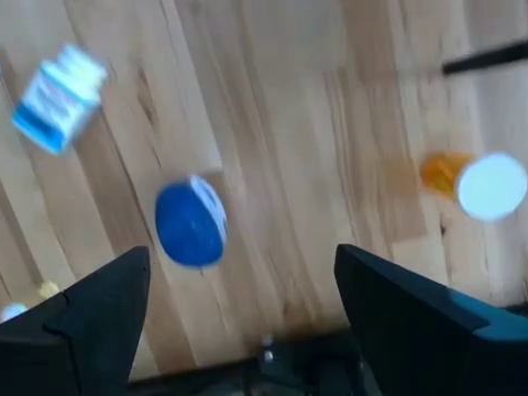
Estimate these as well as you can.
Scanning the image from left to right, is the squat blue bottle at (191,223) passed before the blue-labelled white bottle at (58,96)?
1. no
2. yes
1
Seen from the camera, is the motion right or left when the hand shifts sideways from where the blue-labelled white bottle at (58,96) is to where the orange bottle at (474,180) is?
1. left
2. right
2
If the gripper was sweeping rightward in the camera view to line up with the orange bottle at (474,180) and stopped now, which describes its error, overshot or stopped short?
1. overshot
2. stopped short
2
